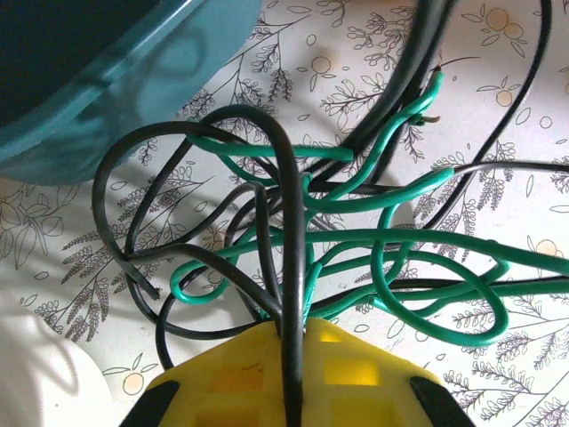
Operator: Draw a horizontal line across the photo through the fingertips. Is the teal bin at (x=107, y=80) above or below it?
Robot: In the photo, the teal bin at (x=107, y=80) is above the fingertips.
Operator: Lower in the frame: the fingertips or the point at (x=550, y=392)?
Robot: In the frame, the point at (x=550, y=392) appears lower than the fingertips.
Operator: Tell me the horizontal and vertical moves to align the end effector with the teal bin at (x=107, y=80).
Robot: That's 50 millimeters left and 64 millimeters up.
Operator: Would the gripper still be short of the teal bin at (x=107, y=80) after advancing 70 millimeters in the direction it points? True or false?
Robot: false
